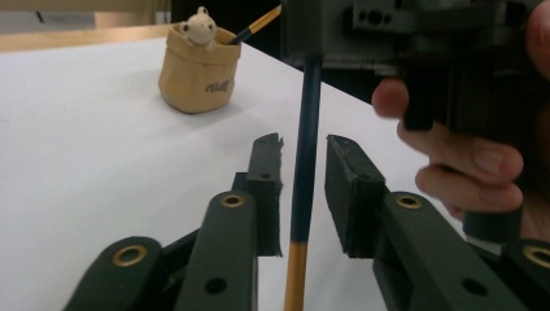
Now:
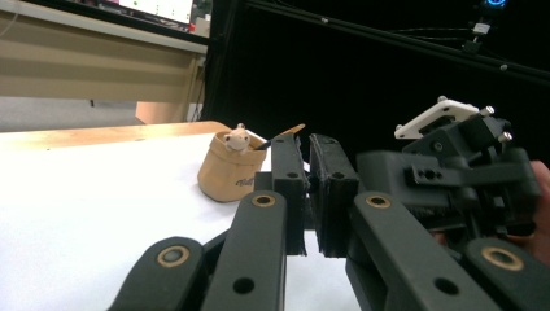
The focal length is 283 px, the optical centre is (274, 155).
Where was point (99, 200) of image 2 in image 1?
[28, 120]
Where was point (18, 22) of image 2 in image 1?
out of view
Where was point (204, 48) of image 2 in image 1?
out of view
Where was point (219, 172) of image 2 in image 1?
[183, 77]
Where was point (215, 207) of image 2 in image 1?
[185, 121]
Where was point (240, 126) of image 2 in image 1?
[202, 10]
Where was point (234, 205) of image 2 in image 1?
[207, 117]
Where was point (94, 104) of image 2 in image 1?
[43, 19]
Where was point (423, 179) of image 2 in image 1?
moved
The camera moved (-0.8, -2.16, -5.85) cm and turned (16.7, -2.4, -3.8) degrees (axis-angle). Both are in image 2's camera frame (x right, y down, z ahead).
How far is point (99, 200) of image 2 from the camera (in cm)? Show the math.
Same point in image 1: (28, 120)
Lens distortion: small
With the camera's turn undone = (28, 120) rotated by (-16.7, 2.4, 3.8) degrees = (48, 187)
Parallax in x = 48 - 99 = -51 px
Pixels from centre = 48 - 274 = -226 px
Depth = (focal length · move right - pixels from centre · move ahead) / parallax = (283 · (-0.8) - (-226) · (-5.85)) / (-51) = (-226.4 - 1322.1) / (-51) = -1548.5 / (-51) = 30.4 cm
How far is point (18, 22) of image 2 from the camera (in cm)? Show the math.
Same point in image 1: out of view, so can't triangulate
Depth ≈ 114.9 cm
